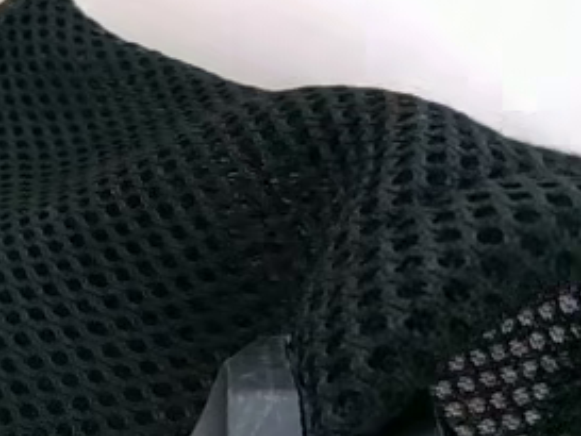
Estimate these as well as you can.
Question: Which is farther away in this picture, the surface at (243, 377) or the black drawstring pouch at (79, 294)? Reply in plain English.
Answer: The black drawstring pouch at (79, 294), it's more distant.

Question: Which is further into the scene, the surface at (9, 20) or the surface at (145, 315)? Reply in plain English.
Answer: It would be the surface at (9, 20).

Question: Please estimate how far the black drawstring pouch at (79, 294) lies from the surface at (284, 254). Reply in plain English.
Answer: Around 3.5 cm, point to point.

